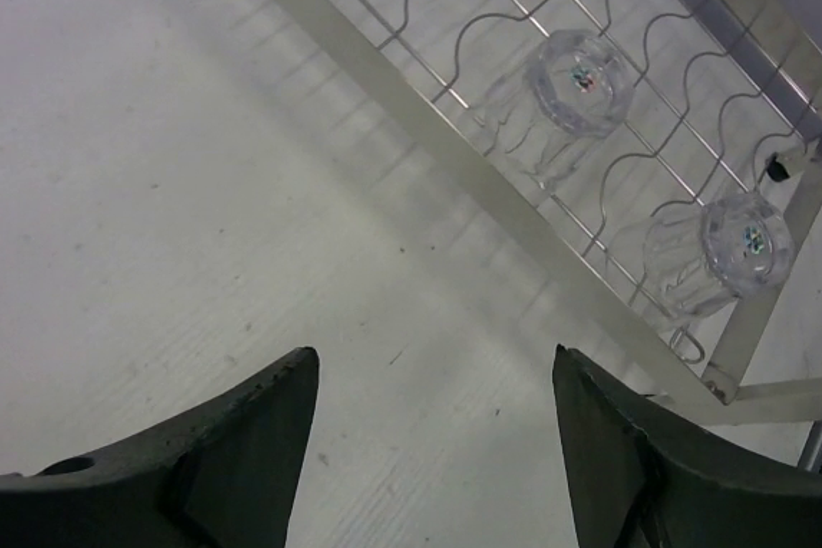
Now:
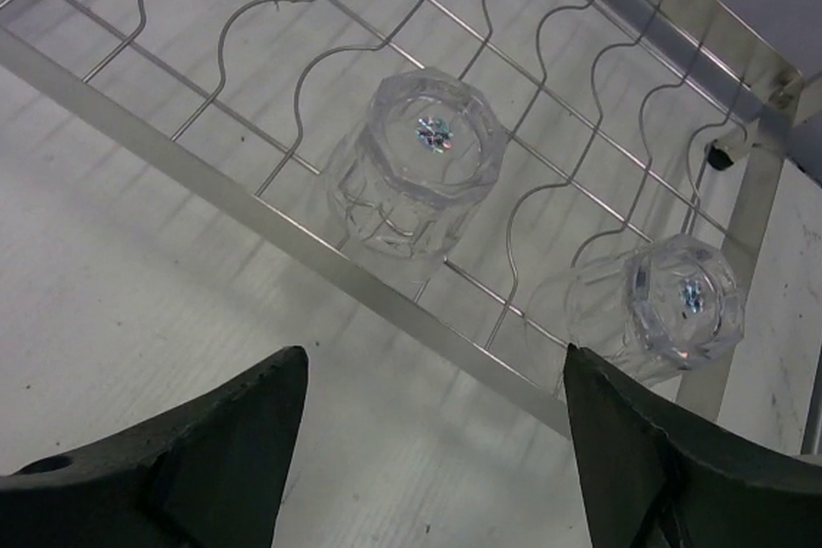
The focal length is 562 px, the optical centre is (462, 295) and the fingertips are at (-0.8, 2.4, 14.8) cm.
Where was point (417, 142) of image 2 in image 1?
[570, 82]
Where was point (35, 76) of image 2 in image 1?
out of view
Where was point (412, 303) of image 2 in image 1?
[534, 209]
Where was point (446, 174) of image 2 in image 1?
[588, 108]
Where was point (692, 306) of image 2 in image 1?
[752, 248]
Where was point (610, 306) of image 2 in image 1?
[687, 237]
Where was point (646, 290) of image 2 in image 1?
[717, 232]
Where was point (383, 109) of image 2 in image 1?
[552, 52]
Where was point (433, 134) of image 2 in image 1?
[583, 78]
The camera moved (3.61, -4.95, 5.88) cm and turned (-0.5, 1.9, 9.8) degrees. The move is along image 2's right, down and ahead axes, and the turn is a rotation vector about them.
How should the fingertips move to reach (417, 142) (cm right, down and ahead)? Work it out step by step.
Match in image 1: (570, 82)
Lens distortion: small
With the camera's turn undone = (570, 82) rotated by (0.5, -1.9, -9.8) degrees = (513, 64)
Disparity in x = 513 - 417 = 96 px
Pixels from centre = 513 - 462 = 51 px
Depth = (focal length × move right - pixels from centre × move ahead) / disparity = (562 × 3.61 - 51 × 5.88) / 96 = (2028.82 - 299.88) / 96 = 1728.94 / 96 = 18.0 cm
Right of the camera = (x - centre x) × depth / focal length = (417 - 462) × 18.0 / 562 = -1.4 cm
Down from the camera = (y - centre y) × depth / focal length = (142 - 295) × 18.0 / 562 = -4.9 cm
Offset = (right, down, depth) - fingertips = (-1.4, -4.9, 18.0) - (-0.8, 2.4, 14.8) = (-0.6, -7.3, 3.2) cm
Between the fingers? no
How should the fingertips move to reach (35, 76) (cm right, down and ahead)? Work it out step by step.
Match in image 1: out of view, so can't triangulate
Estimated depth ≈ 19.5 cm
Right of the camera ≈ -15.1 cm
Down from the camera ≈ -7.7 cm
Offset = (right, down, depth) - fingertips = (-15.1, -7.7, 19.5) - (-0.8, 2.4, 14.8) = (-14.3, -10.1, 4.7) cm
Between the fingers? no
